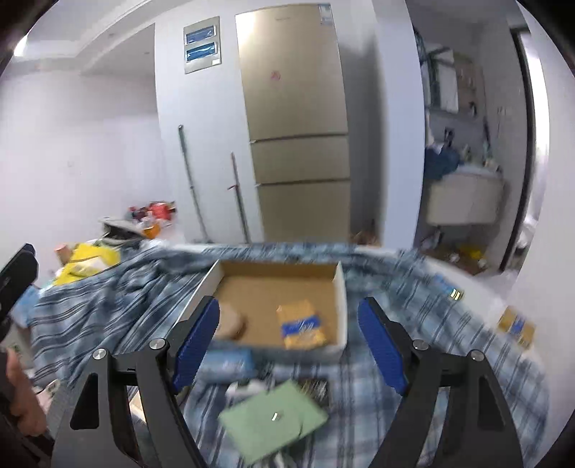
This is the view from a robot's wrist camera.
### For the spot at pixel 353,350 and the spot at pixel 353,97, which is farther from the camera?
the spot at pixel 353,97

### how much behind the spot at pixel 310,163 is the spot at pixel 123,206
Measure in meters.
Roughly 1.31 meters.

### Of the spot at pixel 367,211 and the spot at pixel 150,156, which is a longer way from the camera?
Probably the spot at pixel 150,156.

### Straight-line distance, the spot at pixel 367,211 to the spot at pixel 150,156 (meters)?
approx 3.09 meters

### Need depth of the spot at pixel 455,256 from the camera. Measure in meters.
Its depth is about 1.55 meters.

